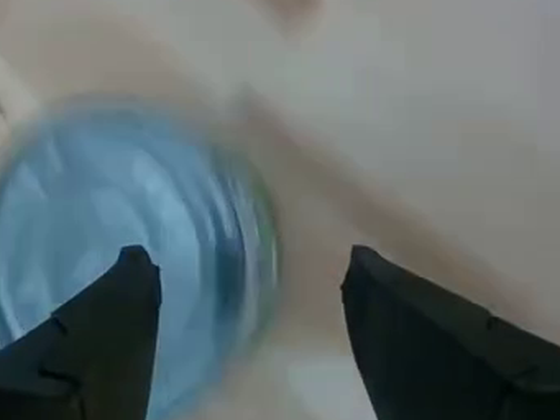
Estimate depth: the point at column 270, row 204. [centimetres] 15.3cm
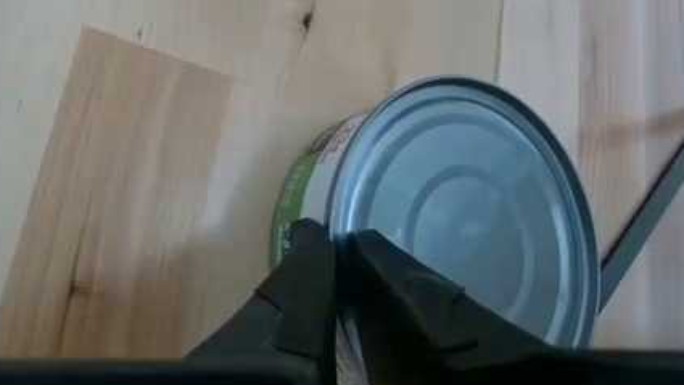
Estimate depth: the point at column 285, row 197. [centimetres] 12.6cm
